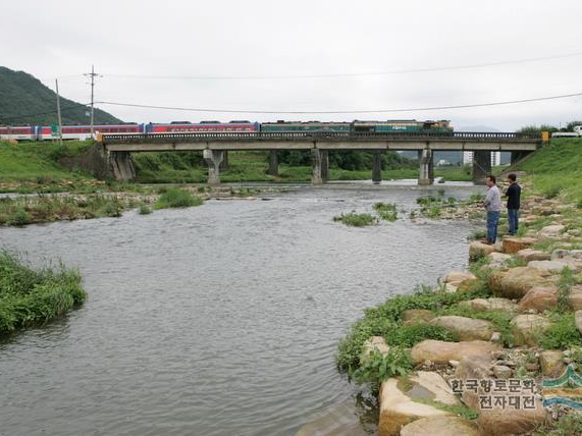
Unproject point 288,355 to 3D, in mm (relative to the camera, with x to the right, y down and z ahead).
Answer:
(-42, 2886, 10798)

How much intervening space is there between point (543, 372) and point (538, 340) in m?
0.97

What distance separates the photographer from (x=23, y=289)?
46.7ft

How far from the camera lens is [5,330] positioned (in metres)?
12.2

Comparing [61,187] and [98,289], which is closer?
[98,289]

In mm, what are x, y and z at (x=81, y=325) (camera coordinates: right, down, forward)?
(-5232, 2680, 12850)

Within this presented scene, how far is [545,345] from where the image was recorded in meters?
7.76

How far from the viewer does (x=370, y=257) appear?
2115 centimetres

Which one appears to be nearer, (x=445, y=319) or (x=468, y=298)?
(x=445, y=319)

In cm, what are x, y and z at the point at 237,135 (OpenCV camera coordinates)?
(-756, -1172, 7335)

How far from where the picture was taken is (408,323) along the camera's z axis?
35.7 feet

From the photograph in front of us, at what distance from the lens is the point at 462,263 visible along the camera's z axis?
19370 mm

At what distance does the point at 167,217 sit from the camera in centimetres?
3630

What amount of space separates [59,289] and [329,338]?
7.55 metres

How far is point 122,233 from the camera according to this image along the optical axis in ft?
93.2

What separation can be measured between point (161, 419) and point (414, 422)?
4043mm

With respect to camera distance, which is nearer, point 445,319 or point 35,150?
point 445,319

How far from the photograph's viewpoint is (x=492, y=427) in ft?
19.8

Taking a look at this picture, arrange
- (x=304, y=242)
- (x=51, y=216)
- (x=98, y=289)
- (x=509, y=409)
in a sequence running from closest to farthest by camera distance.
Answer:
(x=509, y=409)
(x=98, y=289)
(x=304, y=242)
(x=51, y=216)

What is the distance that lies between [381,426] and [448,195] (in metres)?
51.3

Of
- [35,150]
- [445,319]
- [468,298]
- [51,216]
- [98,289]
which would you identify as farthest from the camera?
[35,150]

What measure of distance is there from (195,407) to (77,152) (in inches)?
3001

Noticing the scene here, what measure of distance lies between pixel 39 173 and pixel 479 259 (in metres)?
62.5
